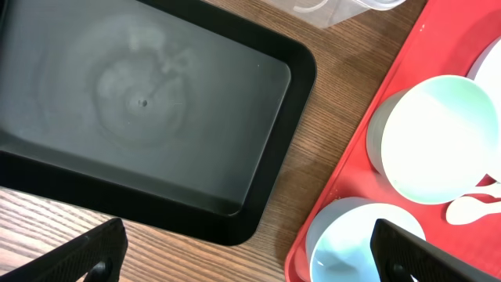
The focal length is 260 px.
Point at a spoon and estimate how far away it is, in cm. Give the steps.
Location: (466, 208)
Endpoints: (473, 197), (473, 221)
Apparent size = 221 - 197 = 24 px
Real size ~ 2.9 cm
Distance from the camera = focal length * real size / apparent size = 260 * 2.9 / 24 = 31.4 cm
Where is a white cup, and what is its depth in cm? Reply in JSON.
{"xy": [434, 135], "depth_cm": 27.3}
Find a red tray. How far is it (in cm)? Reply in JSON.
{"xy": [456, 28], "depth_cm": 26.2}
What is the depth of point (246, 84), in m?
0.243
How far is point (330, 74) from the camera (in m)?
0.256
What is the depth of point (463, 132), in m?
0.260
